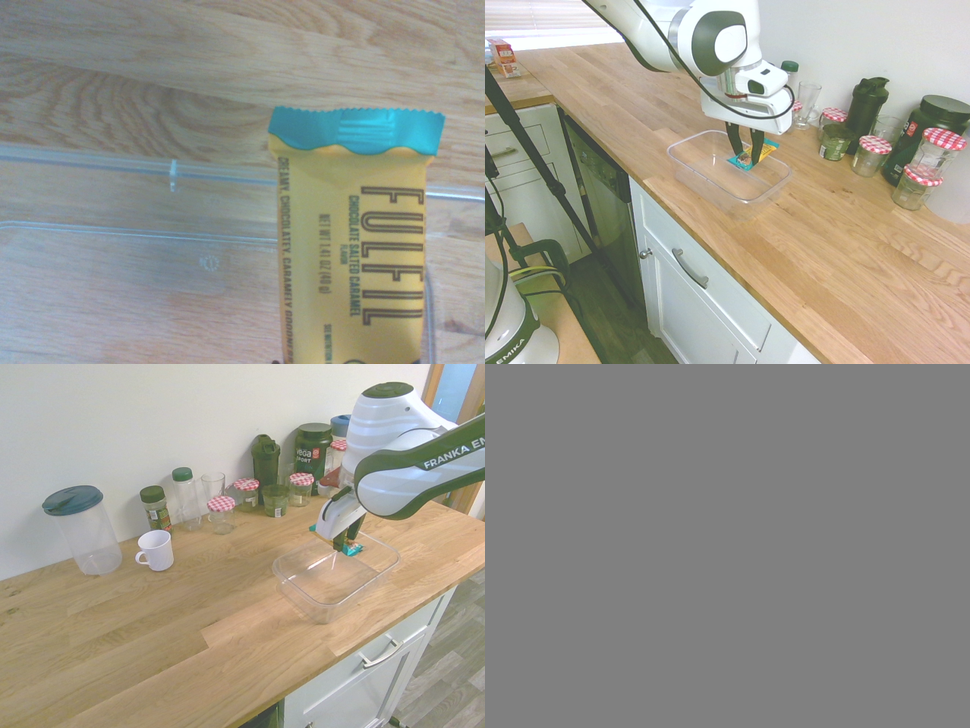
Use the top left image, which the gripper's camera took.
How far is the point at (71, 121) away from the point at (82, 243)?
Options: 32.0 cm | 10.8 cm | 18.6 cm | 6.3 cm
6.3 cm

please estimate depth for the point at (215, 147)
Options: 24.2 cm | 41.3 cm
24.2 cm

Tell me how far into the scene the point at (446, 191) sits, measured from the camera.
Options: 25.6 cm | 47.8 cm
25.6 cm

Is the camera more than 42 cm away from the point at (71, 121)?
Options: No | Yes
No

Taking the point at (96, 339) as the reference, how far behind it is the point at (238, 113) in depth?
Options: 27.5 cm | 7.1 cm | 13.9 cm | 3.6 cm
3.6 cm

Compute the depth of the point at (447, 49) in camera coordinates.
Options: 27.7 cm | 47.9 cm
27.7 cm

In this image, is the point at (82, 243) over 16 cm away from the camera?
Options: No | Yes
Yes

